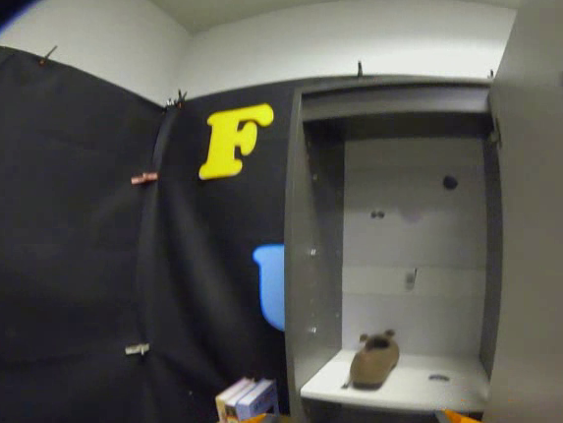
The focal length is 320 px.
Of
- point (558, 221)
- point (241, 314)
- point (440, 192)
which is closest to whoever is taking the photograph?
point (558, 221)

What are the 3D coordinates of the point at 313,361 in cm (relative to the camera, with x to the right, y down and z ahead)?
(5.3, 32.6, 55.2)

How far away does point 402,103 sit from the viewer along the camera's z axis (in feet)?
1.881

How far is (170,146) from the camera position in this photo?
130.2 cm

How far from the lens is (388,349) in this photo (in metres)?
0.556

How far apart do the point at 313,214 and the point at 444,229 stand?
33.0cm

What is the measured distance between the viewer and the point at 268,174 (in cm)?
112.2

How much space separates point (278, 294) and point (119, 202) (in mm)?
733

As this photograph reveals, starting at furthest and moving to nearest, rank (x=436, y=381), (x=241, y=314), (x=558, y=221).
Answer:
(x=241, y=314) → (x=436, y=381) → (x=558, y=221)

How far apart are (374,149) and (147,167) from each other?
3.035ft

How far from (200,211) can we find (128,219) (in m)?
0.302

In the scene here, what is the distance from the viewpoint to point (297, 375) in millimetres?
481

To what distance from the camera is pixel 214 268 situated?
1.094 m

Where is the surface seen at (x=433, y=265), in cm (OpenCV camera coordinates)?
(36.1, 13.8, 69.5)

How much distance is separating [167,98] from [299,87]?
0.668 meters

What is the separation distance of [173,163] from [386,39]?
3.529 ft

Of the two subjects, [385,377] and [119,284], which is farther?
[119,284]

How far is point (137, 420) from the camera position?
0.895 meters

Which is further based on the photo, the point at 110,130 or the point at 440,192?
the point at 110,130

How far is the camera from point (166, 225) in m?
1.185

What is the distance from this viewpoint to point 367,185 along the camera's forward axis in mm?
817

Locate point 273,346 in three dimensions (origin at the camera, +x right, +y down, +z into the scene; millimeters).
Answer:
(-41, 496, 964)

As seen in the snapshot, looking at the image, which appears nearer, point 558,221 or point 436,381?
point 558,221
